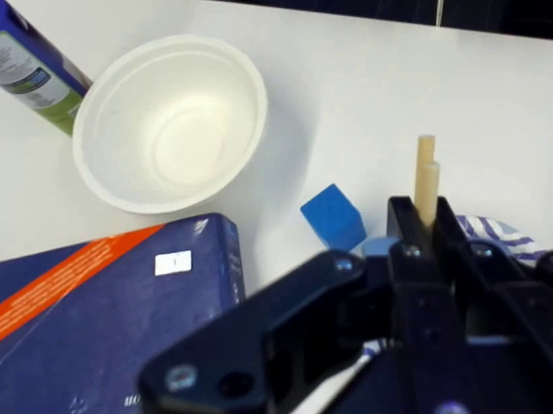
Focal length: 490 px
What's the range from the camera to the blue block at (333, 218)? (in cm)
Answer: 32.1 cm.
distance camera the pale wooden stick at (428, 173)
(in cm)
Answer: 16.0 cm.
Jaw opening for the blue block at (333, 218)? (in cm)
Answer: 3.0 cm.
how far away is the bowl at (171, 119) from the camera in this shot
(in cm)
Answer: 42.7 cm.
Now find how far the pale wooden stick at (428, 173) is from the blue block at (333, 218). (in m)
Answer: 0.166 m.
